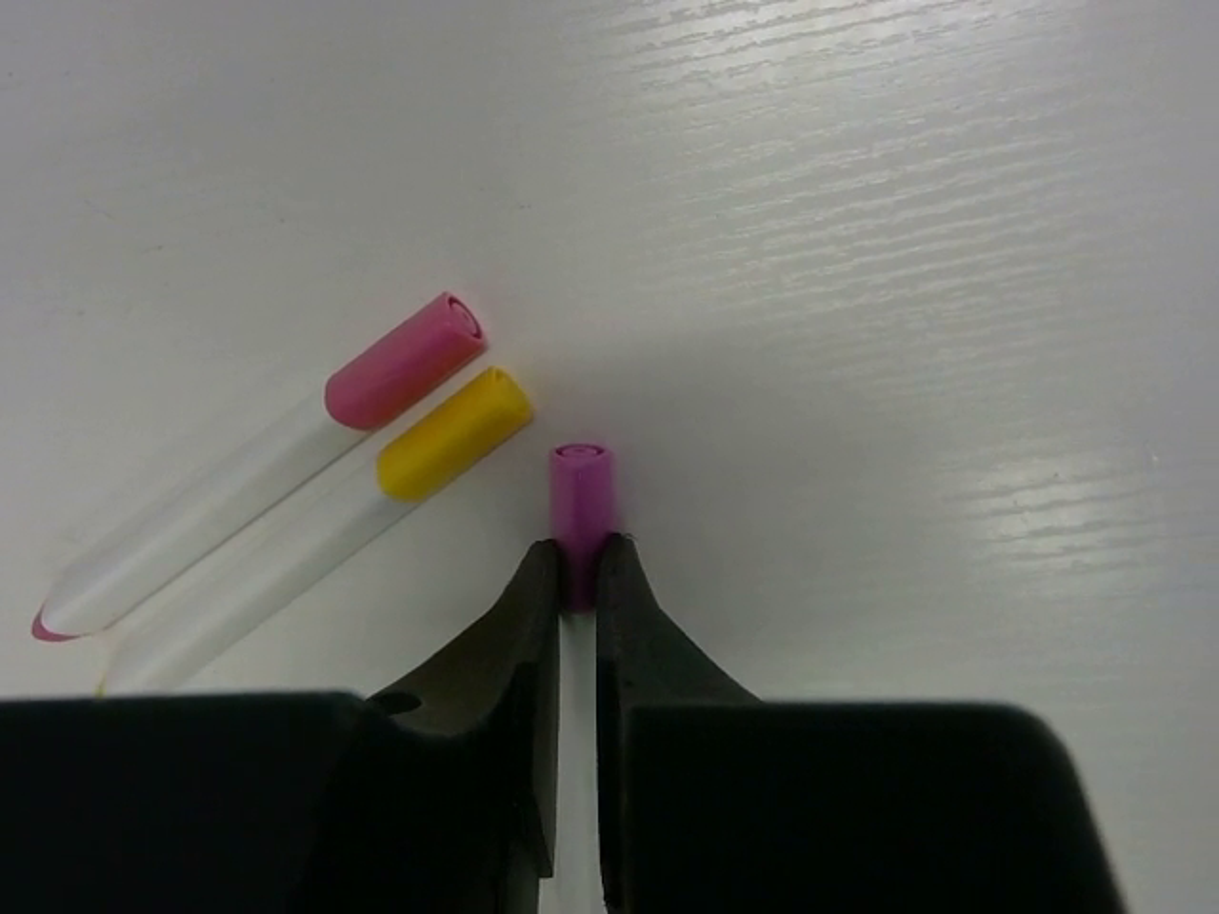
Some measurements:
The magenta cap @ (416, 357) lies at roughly 5.2 inches from the camera.
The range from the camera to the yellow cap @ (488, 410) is 5.3 inches.
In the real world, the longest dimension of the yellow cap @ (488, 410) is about 1.3 inches.
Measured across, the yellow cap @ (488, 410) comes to 0.5 inches.
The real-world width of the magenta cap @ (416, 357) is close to 0.5 inches.
